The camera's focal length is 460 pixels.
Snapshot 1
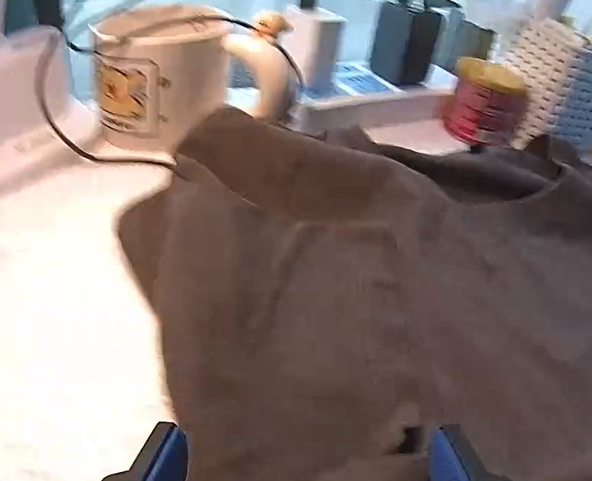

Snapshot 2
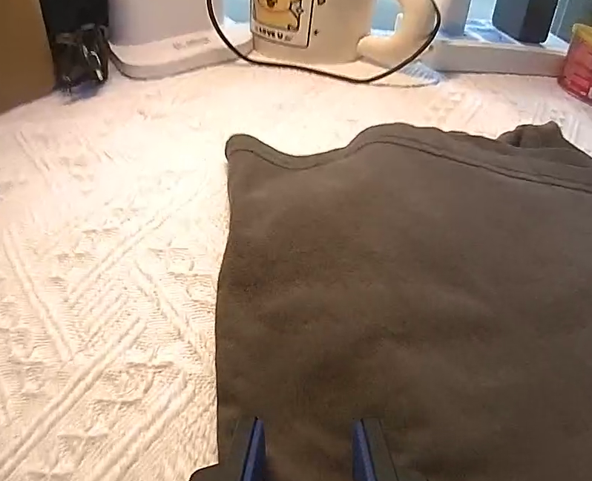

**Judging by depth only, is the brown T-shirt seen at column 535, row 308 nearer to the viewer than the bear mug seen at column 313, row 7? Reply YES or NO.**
YES

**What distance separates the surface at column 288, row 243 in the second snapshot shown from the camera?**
I'd say 17.0 centimetres.

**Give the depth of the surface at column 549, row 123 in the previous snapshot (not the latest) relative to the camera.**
33.3 centimetres or so.

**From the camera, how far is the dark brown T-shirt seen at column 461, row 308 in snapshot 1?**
It's roughly 21.6 centimetres from the lens.

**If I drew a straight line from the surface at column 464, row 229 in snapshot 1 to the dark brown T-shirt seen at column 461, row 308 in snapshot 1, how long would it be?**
Estimated: 6.2 centimetres.

